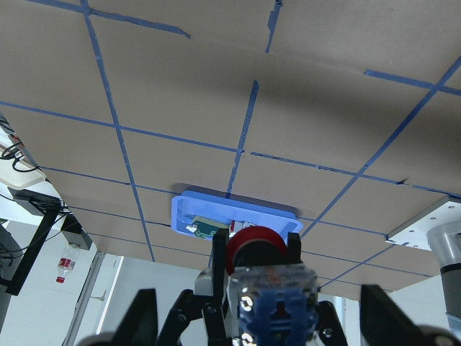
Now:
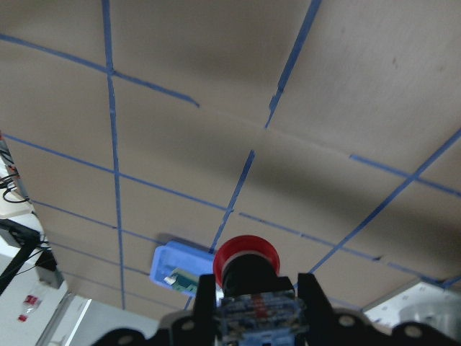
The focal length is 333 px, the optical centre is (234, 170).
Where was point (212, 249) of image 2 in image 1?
[228, 193]
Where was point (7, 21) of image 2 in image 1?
out of view
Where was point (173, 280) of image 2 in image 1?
[194, 228]
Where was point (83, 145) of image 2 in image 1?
[75, 100]
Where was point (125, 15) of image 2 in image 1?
out of view
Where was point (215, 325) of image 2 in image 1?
on the gripper
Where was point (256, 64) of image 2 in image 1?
out of view
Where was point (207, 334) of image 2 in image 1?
on the gripper
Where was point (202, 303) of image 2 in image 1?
on the gripper
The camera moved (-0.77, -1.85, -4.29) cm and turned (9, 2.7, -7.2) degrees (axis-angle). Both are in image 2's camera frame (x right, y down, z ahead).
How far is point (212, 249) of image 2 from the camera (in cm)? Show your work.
Same point in image 1: (228, 193)
Lens distortion: small
Without the rotation = (228, 193) rotated by (-9, -2.7, 7.2) degrees = (206, 245)
Parallax in x = 206 - 212 = -6 px, too small to triangulate
Depth by eye ~ 75.4 cm
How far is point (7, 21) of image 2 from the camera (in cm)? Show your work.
Same point in image 1: out of view, so can't triangulate
Depth by eye ~ 44.2 cm
